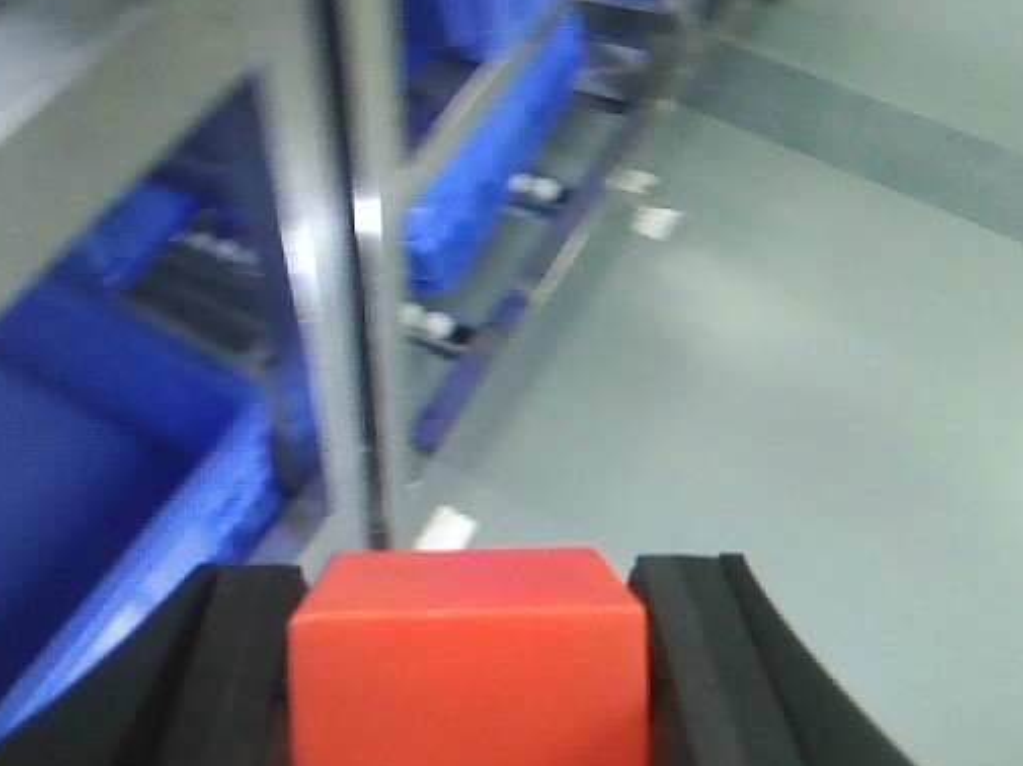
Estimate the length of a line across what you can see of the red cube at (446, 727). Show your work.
True size ~ 3.5 cm
Edge pixels: (291, 729), (649, 725)
Apparent size = sqrt((649 - 291)**2 + (729 - 725)**2) = 358 px
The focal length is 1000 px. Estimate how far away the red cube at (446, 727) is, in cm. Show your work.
Depth = focal length * true size / apparent size = 1000 * 3.5 / 358 = 9.8 cm
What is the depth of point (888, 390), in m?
1.34
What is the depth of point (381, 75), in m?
0.52
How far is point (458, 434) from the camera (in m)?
1.27
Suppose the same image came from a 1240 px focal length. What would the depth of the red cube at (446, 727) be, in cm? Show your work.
Depth = focal length * true size / apparent size = 1240 * 3.5 / 358 = 12.1 cm
